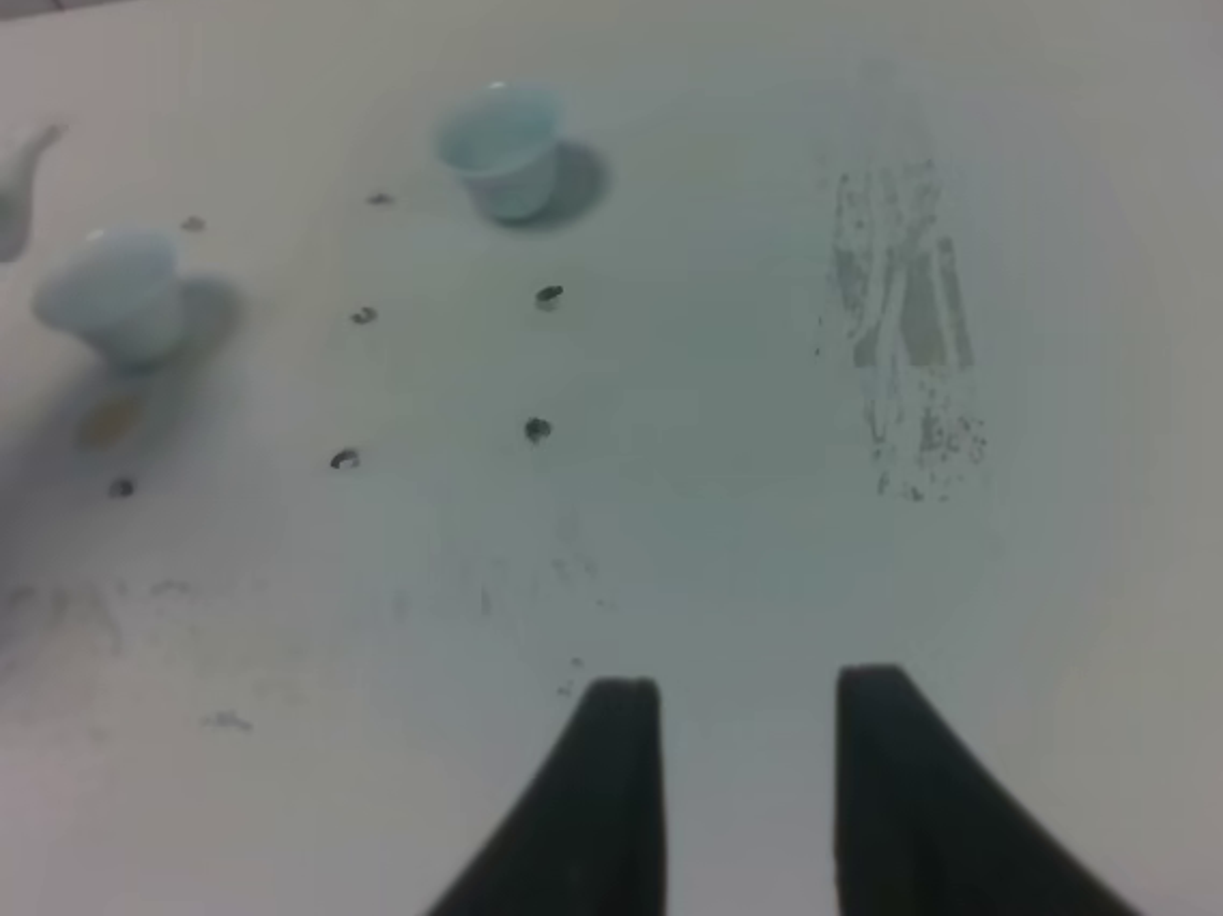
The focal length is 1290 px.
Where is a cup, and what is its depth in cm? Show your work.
Location: (499, 140)
Edges: (474, 97), (551, 196)
Apparent size = √((551 − 474)² + (196 − 97)²) = 125 px
Actual size ≈ 5.0 cm
Depth = focal length × actual size / apparent size = 1290 × 5.0 / 125 = 51.6 cm
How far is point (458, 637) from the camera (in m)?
0.424
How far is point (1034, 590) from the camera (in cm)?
39.9
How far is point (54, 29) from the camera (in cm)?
73.4
